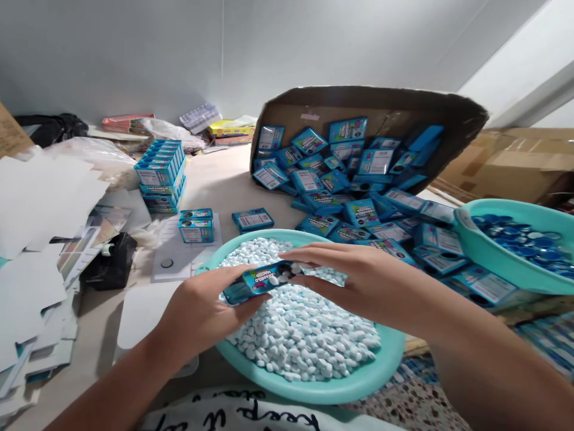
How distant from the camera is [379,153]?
2.243 ft

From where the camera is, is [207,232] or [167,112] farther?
[167,112]

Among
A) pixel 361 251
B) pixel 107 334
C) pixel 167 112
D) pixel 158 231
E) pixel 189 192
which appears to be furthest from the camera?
pixel 167 112

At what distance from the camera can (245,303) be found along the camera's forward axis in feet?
0.681

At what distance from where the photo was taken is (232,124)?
887 mm

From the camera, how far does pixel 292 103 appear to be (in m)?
0.628

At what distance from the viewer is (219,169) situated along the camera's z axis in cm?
82.5

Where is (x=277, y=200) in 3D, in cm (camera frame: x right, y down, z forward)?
(-3.5, -6.6, 65.8)

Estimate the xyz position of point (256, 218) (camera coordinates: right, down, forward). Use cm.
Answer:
(-8.4, 1.0, 52.4)

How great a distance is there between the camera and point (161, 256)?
0.392 meters

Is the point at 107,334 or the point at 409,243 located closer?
the point at 107,334

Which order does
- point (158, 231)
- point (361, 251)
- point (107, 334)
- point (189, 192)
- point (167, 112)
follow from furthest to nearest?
point (167, 112) > point (189, 192) > point (158, 231) > point (107, 334) > point (361, 251)

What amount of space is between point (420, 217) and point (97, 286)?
0.827 m

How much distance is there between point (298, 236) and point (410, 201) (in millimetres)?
412

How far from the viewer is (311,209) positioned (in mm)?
598

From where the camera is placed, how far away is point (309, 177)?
25.42 inches

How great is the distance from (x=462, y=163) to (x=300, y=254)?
5.129 ft

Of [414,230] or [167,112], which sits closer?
[414,230]

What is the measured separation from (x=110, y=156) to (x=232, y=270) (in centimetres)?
59.7

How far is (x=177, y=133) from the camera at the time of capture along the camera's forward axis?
0.672 metres

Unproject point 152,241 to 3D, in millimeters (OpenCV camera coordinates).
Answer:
(-334, 91, 408)

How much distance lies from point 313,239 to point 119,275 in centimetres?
42.6

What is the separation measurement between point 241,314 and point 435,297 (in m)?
0.163
